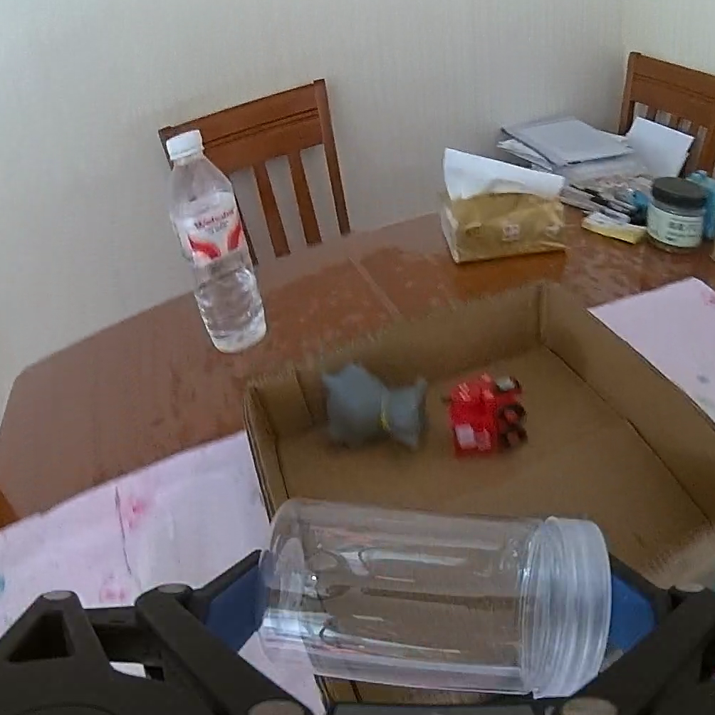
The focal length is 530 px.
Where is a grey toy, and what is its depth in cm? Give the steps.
Pixel: (365, 411)
Edges: (327, 404), (423, 407)
Apparent span = √((423 − 327)² + (407 − 404)²) = 96 px
Actual span ≈ 6.8 cm
Distance = focal length × actual span ÷ apparent span = 530 × 6.8 ÷ 96 = 37.5 cm
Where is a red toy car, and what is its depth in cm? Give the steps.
Pixel: (483, 408)
Edges: (480, 376), (493, 451)
Apparent span = √((493 − 480)² + (451 − 376)²) = 76 px
Actual span ≈ 5.2 cm
Distance = focal length × actual span ÷ apparent span = 530 × 5.2 ÷ 76 = 36.3 cm
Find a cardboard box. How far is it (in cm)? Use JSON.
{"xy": [622, 453], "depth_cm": 34.7}
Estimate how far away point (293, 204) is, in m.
1.139
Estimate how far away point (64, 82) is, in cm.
73.6
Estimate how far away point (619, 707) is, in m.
0.060
